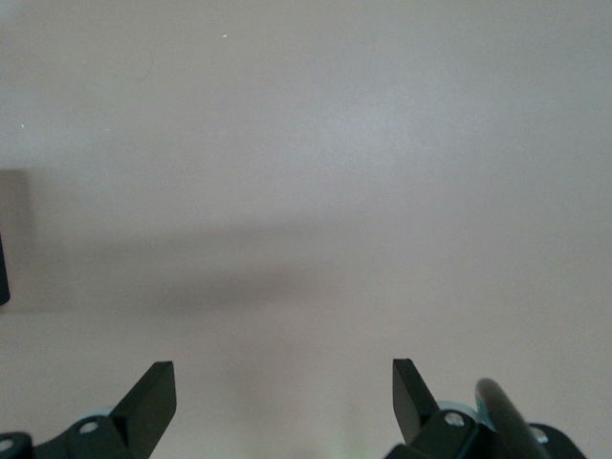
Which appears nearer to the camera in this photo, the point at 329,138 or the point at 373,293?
the point at 329,138

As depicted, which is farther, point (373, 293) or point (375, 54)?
point (373, 293)

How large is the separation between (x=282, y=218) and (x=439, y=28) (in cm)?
38.2

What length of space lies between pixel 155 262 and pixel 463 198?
0.529 meters

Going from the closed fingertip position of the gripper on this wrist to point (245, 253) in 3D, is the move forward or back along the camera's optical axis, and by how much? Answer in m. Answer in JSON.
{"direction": "forward", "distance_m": 0.464}

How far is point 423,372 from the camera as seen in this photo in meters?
0.653

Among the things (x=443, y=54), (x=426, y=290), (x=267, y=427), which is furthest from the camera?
(x=267, y=427)

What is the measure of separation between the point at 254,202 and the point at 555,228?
0.497 metres

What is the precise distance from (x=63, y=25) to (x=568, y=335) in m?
0.978

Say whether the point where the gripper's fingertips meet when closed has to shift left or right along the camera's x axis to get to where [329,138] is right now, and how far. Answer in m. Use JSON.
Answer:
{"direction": "right", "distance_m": 0.044}

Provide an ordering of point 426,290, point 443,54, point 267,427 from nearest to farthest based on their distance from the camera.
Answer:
point 443,54 < point 426,290 < point 267,427

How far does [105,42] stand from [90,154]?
0.178m

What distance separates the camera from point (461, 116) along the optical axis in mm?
581

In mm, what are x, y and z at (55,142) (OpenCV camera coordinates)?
(-419, -148, 608)

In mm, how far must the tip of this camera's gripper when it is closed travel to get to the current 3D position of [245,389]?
564

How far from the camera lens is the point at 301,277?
24.87 inches

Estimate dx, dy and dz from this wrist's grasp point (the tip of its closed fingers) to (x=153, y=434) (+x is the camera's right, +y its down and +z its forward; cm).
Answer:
(-4.3, 1.1, -3.7)

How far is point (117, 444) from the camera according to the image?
95 mm

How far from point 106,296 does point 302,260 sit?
0.354 meters

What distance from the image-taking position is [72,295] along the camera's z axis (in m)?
0.651

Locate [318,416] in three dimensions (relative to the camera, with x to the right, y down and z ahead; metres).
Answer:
(0.019, 0.339, 0.674)

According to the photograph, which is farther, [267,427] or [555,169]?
[267,427]

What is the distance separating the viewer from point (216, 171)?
60.7 cm

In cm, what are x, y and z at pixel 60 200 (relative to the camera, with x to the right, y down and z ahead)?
(-42.1, -5.2, 62.3)

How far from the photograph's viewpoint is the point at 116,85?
1.935 ft

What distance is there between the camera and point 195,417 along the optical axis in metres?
0.681

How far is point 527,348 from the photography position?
2.100 feet
